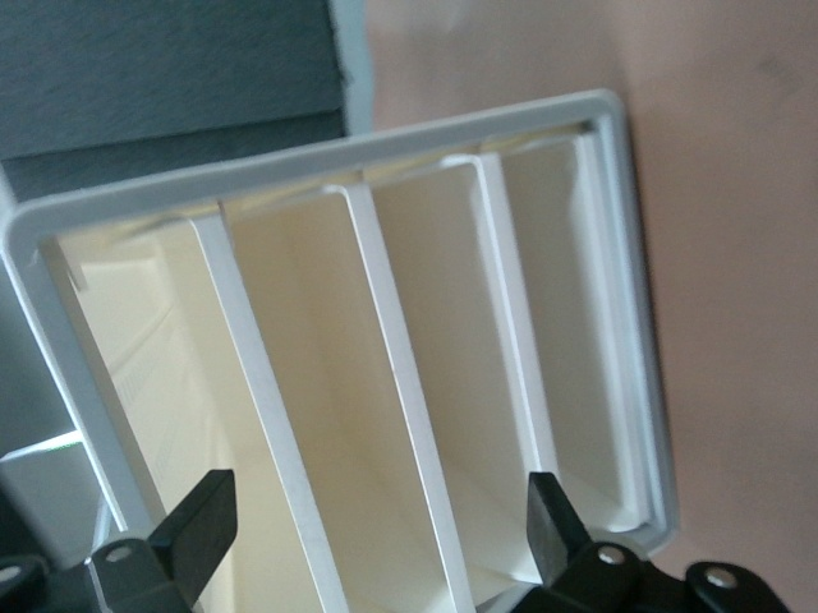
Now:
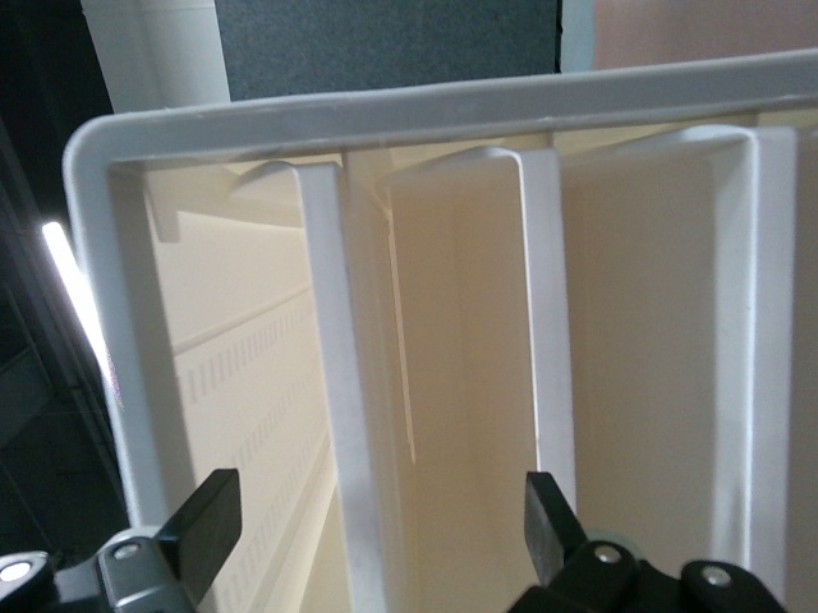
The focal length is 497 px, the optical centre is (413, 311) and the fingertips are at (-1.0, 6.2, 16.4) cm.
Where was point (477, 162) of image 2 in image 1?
[316, 197]
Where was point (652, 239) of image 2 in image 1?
[439, 228]
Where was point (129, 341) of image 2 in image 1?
[84, 368]
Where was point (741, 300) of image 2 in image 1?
[496, 273]
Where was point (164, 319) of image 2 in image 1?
[97, 350]
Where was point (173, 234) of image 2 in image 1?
[83, 283]
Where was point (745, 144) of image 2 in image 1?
[475, 166]
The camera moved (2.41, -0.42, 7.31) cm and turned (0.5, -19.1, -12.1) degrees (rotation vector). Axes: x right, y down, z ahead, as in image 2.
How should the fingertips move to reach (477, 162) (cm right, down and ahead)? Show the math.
In image 1: (316, 197)
Lens distortion: small
Without the rotation = (316, 197) rotated by (-0.5, 19.1, 12.1) degrees = (508, 201)
Disparity in y = 201 − 162 = 39 px
Pixels from centre = 201 − 311 = -110 px
Depth = (focal length × move down − pixels from centre × move ahead) ÷ disparity = (497 × (-0.42) − (-110) × 7.31) ÷ 39 = (-208.74 − (-804.1)) ÷ 39 = 595.36 ÷ 39 = 15.3 cm
Right of the camera = (x − centre x) × depth ÷ focal length = (477 − 413) × 15.3 ÷ 497 = 2.0 cm
Down from the camera = (y − centre y) × depth ÷ focal length = (162 − 311) × 15.3 ÷ 497 = -4.6 cm
Offset = (right, down, depth) − fingertips = (2.0, -4.6, 15.3) − (-1.0, 6.2, 16.4) = (3.0, -10.8, -1.1) cm
Between the fingers? no
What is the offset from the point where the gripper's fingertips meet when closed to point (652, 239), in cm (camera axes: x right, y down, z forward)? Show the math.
In image 1: (439, 228)
Lens distortion: small
Without the rotation = (439, 228) rotated by (-0.5, 19.1, 12.1) degrees = (632, 252)
Disparity in x = 632 − 652 = -20 px
Pixels from centre = 632 − 413 = 219 px
Depth = (focal length × move right − pixels from centre × move ahead) ÷ disparity = (497 × 2.41 − 219 × 7.31) ÷ (-20) = (1197.77 − 1600.89) ÷ (-20) = -403.12 ÷ (-20) = 20.2 cm
Right of the camera = (x − centre x) × depth ÷ focal length = (652 − 413) × 20.2 ÷ 497 = 9.7 cm
Down from the camera = (y − centre y) × depth ÷ focal length = (239 − 311) × 20.2 ÷ 497 = -2.9 cm
Offset = (right, down, depth) − fingertips = (9.7, -2.9, 20.2) − (-1.0, 6.2, 16.4) = (10.7, -9.1, 3.8) cm
Between the fingers? no
